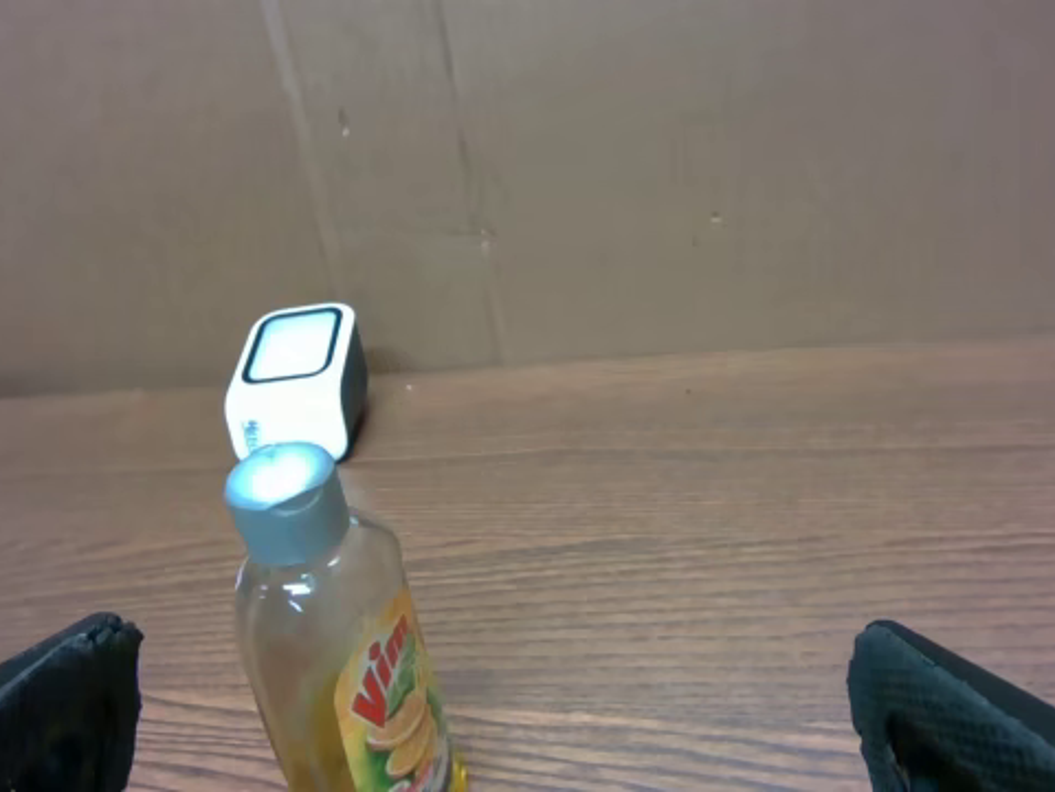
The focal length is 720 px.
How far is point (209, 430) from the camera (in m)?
0.632
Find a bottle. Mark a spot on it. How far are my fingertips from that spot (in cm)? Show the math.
Where the fingertips would meet: at (508, 655), depth ≈ 9.5 cm
Bottle: at (337, 669), depth ≈ 20.6 cm
Ahead = object depth - fingertip depth = 20.6 - 9.5 = 11.1 cm
Right of the fingertips ≈ -5.0 cm
Down from the fingertips ≈ 4.5 cm
Total distance = √(ahead² + right² + down²) = √(11.1² + (-5.0)² + 4.5²) = 13.0 cm
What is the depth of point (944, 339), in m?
0.568
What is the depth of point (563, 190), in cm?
58.1
